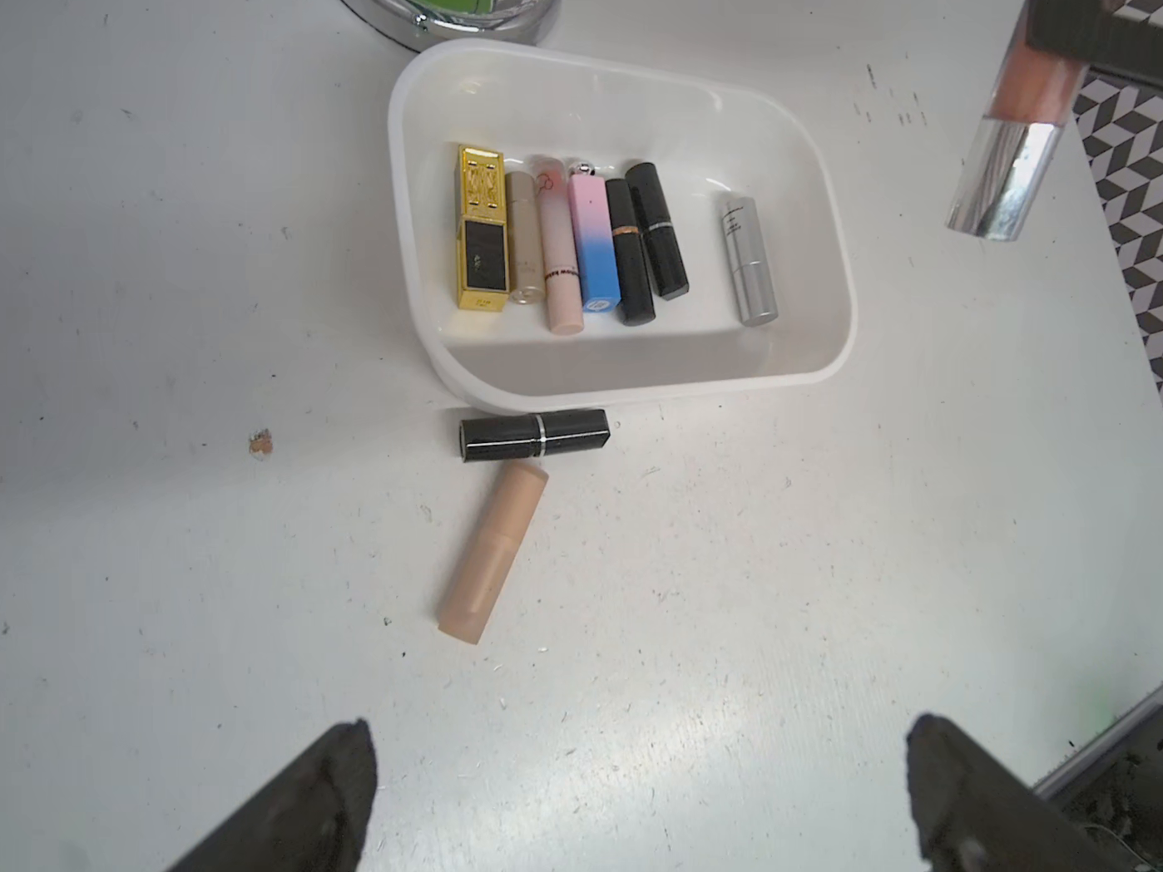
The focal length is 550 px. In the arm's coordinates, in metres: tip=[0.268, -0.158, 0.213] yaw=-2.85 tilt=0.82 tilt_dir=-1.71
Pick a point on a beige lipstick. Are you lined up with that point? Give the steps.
Beige lipstick: at (491, 550)
Going straight down, the gripper lands at: (449, 628)
Gap right in the image ~ 0.017 m
Gap up in the image ~ 0.033 m
Image right, in the arm's axes = (cos(yaw), sin(yaw)) = (cos(-2.85), sin(-2.85)) = (-0.958, -0.287)
Image up, in the arm's axes = (-sin(yaw), cos(yaw)) = (0.287, -0.958)
Move = gap right * image right + gap up * image up = 0.017 * (-0.958, -0.287) + 0.033 * (0.287, -0.958) = (-0.007, -0.036) m
New position = tip + move = (0.268, -0.158) + (-0.007, -0.036) = (0.261, -0.194) m
Length of the move = sqrt((-0.007)**2 + (-0.036)**2) = 0.037 m
Lined up (within 0.02 m)? 0.037 >= 0.02, so no
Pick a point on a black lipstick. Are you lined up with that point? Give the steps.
Black lipstick: at (535, 435)
Going straight down, the gripper lands at: (449, 628)
Gap right in the image ~ 0.036 m
Gap up in the image ~ 0.087 m
Image right, in the arm's axes = (cos(yaw), sin(yaw)) = (cos(-2.85), sin(-2.85)) = (-0.958, -0.287)
Image up, in the arm's axes = (-sin(yaw), cos(yaw)) = (0.287, -0.958)
Move = gap right * image right + gap up * image up = 0.036 * (-0.958, -0.287) + 0.087 * (0.287, -0.958) = (-0.010, -0.094) m
New position = tip + move = (0.268, -0.158) + (-0.010, -0.094) = (0.258, -0.252) m
Length of the move = sqrt((-0.010)**2 + (-0.094)**2) = 0.095 m
Lined up (within 0.02 m)? 0.095 >= 0.02, so no
